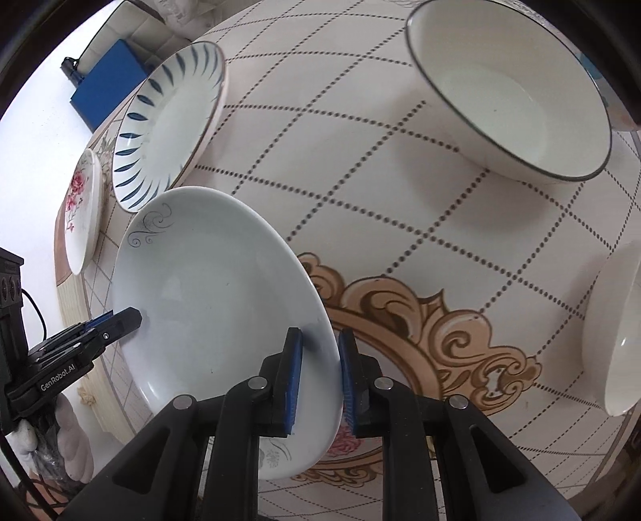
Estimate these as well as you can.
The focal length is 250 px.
between the floral medallion @ <432, 320> and the surface at <232, 258> which is further from camera
Tell me briefly. It would be the floral medallion @ <432, 320>.
Which is farther away in this picture, the surface at <120, 357> or the surface at <161, 130>? Tell me briefly. It's the surface at <120, 357>.
What's the camera depth reading for the surface at <371, 475>? Tell me briefly. Roughly 6.5 inches.
Depth to the surface at <204, 349>, please. Tell me briefly. Around 5.7 inches.
distance camera the surface at <339, 239>
Tell me briefly. Approximately 6.1 inches.
